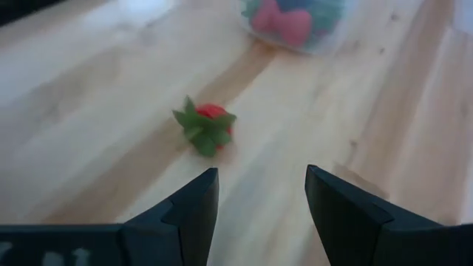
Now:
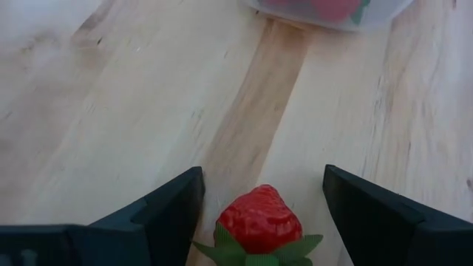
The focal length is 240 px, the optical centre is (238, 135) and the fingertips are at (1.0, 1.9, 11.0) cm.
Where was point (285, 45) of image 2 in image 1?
[261, 54]
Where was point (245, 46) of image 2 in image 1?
[236, 52]
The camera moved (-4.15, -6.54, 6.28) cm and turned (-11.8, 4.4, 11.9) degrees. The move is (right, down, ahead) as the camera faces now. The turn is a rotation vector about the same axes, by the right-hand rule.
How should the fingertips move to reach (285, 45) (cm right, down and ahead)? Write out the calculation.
Same point in image 1: (261, 54)
Lens distortion: small
Corrected for the turn = (261, 54) rotated by (11.8, -4.4, -11.9) degrees = (220, -7)
Parallax in x = 220 − 285 = -65 px
Pixels from centre = 220 − 238 = -18 px
Depth = (focal length × move right − pixels from centre × move ahead) / parallax = (240 × (-4.15) − (-18) × 6.28) / (-65) = (-996 − (-113.04)) / (-65) = -882.96 / (-65) = 13.6 cm
Right of the camera = (x − centre x) × depth / focal length = (285 − 238) × 13.6 / 240 = 2.7 cm
Down from the camera = (y − centre y) × depth / focal length = (45 − 135) × 13.6 / 240 = -5.1 cm
Offset = (right, down, depth) − fingertips = (2.7, -5.1, 13.6) − (1.0, 1.9, 11.0) = (1.7, -7.0, 2.6) cm
Would the fingertips close on that exact spot? no
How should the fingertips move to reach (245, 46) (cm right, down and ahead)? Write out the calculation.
Same point in image 1: (236, 52)
Lens distortion: small
Corrected for the turn = (236, 52) rotated by (11.8, -4.4, -11.9) degrees = (192, -4)
Parallax in x = 192 − 245 = -53 px
Pixels from centre = 192 − 238 = -46 px
Depth = (focal length × move right − pixels from centre × move ahead) / parallax = (240 × (-4.15) − (-46) × 6.28) / (-53) = (-996 − (-288.88)) / (-53) = -707.12 / (-53) = 13.3 cm
Right of the camera = (x − centre x) × depth / focal length = (245 − 238) × 13.3 / 240 = 0.4 cm
Down from the camera = (y − centre y) × depth / focal length = (46 − 135) × 13.3 / 240 = -4.9 cm
Offset = (right, down, depth) − fingertips = (0.4, -4.9, 13.3) − (1.0, 1.9, 11.0) = (-0.6, -6.8, 2.3) cm
Would the fingertips close on that exact spot? no
